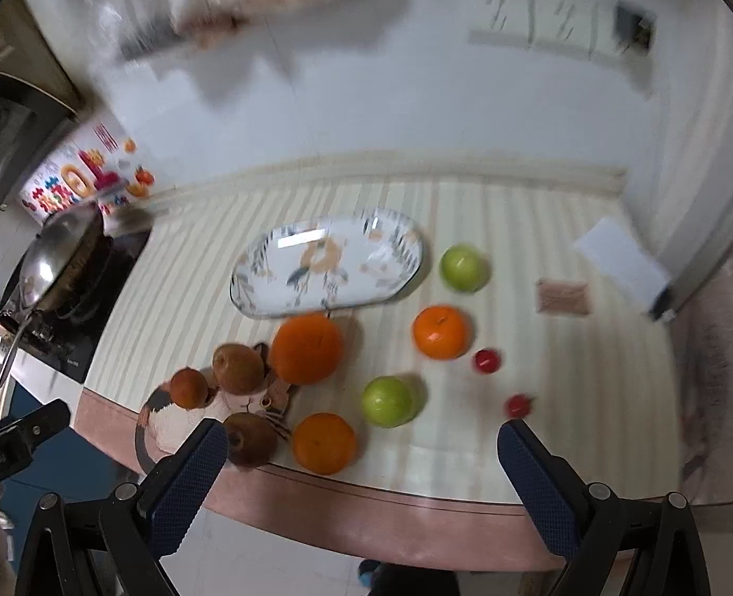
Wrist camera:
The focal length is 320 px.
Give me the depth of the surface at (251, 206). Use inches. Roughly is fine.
24 in
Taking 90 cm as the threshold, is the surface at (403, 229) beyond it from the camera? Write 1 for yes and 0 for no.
0
